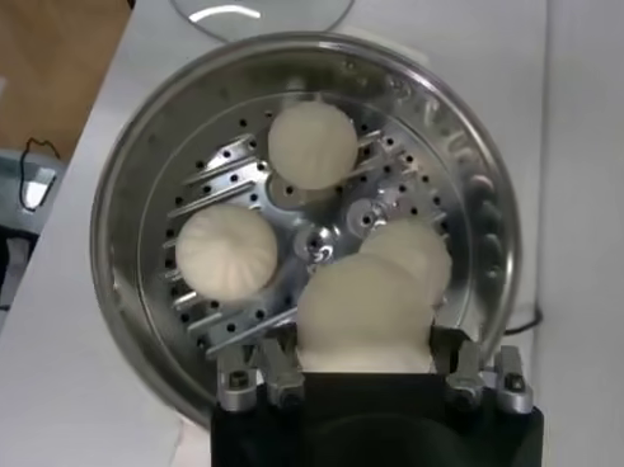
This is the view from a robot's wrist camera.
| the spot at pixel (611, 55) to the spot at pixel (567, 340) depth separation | 0.111 meters |
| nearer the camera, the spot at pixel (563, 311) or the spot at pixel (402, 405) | The spot at pixel (402, 405) |
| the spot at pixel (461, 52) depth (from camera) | 0.592 meters |
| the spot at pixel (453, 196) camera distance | 0.361 meters |
